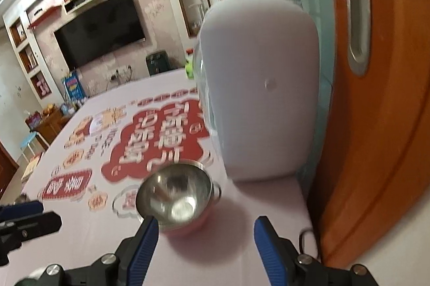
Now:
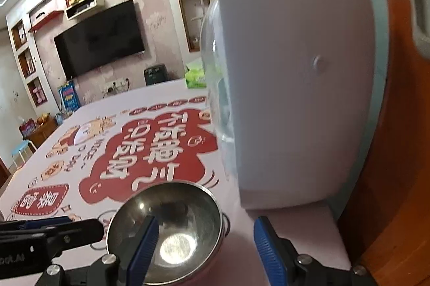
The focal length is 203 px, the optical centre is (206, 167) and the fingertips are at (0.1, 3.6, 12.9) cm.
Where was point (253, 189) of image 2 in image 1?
[235, 166]
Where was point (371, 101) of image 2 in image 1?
[319, 99]
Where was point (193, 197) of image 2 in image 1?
[193, 171]
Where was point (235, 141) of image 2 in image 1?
[218, 136]
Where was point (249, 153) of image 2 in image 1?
[228, 142]
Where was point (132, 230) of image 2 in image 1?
[152, 197]
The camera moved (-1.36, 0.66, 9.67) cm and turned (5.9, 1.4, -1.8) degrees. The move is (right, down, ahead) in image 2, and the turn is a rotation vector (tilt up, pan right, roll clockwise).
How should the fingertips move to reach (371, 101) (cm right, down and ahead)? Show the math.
Match in image 1: (319, 99)
Lens distortion: too large to triangulate
Depth ≈ 14.5 cm
Right of the camera ≈ 16.7 cm
Down from the camera ≈ -6.7 cm
From the fingertips = (right, down, depth) - fingertips = (16.7, -6.7, 14.5) - (0.1, 3.6, 12.9) = (16.6, -10.3, 1.6) cm
Between the fingers? no
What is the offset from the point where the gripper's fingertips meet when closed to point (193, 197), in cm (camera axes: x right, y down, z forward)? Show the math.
Match in image 1: (193, 171)
Lens distortion: small
Corrected for the turn = (193, 171) rotated by (-5.9, -1.4, 1.8) degrees = (187, 192)
Shift in x = 187 - 193 = -6 px, too small to triangulate
Depth ≈ 20.9 cm
Right of the camera = (x - centre x) × depth / focal length = (193 - 206) × 20.9 / 203 = -1.3 cm
Down from the camera = (y - centre y) × depth / focal length = (197 - 167) × 20.9 / 203 = 3.1 cm
From the fingertips = (right, down, depth) - fingertips = (-1.3, 3.1, 20.9) - (0.1, 3.6, 12.9) = (-1.4, -0.5, 8.0) cm
Between the fingers? no
